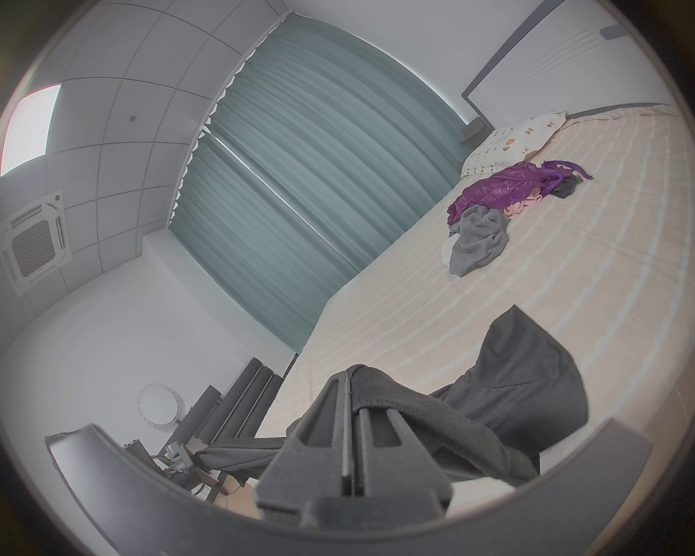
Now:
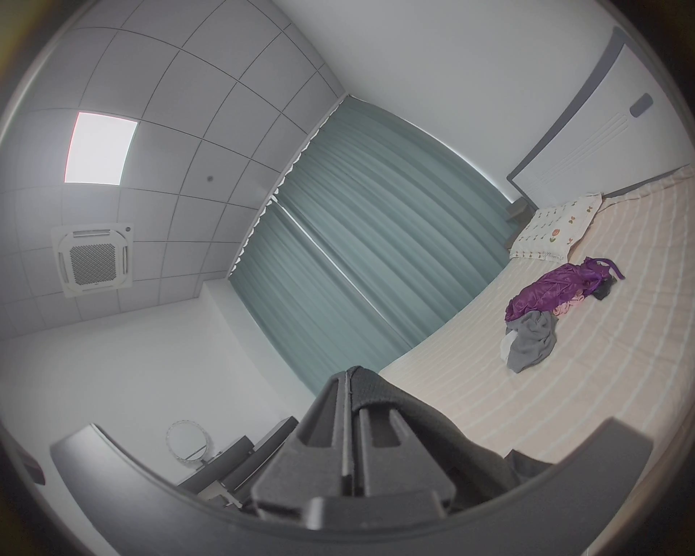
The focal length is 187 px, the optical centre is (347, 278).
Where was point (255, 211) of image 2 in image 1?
[187, 147]
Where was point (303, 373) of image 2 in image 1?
[259, 312]
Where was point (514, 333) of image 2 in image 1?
[457, 235]
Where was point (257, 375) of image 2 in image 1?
[212, 322]
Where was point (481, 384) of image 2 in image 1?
[420, 293]
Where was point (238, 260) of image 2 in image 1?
[175, 205]
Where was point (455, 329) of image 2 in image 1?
[400, 247]
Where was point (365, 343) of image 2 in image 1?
[313, 273]
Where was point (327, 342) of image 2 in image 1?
[276, 276]
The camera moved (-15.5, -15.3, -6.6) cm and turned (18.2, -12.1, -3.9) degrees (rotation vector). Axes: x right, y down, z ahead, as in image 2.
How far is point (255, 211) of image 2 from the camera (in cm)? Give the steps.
Match in image 1: (187, 147)
Lens distortion: too large to triangulate
Depth ≈ 240.2 cm
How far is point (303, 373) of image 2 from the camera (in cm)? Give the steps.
Match in image 1: (259, 312)
Lens distortion: too large to triangulate
Depth ≈ 247.1 cm
